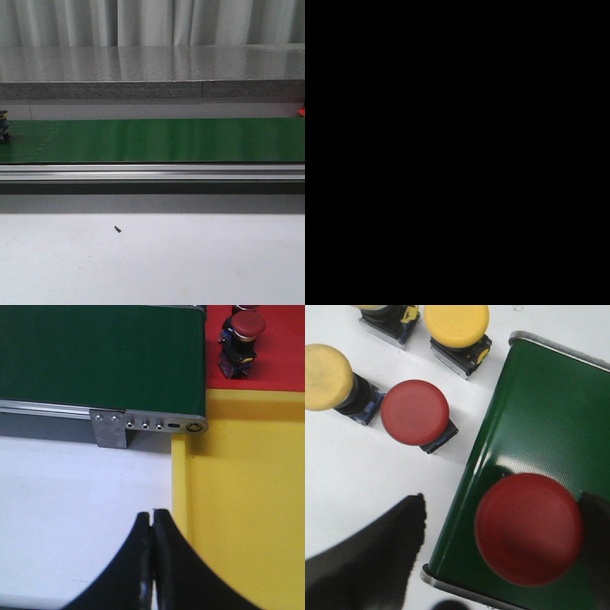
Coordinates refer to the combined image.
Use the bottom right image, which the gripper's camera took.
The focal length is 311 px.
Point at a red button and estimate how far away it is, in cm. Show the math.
Pixel: (529, 528)
Edges: (528, 473), (528, 586)
Span in the image = 586 − 473 = 113 px
Actual span ≈ 3.8 cm
Distance from the camera = focal length × actual span ÷ span in the image = 311 × 3.8 ÷ 113 = 10.5 cm
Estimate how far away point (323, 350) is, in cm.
17.5
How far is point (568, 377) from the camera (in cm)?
19.2
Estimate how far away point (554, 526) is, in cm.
10.4
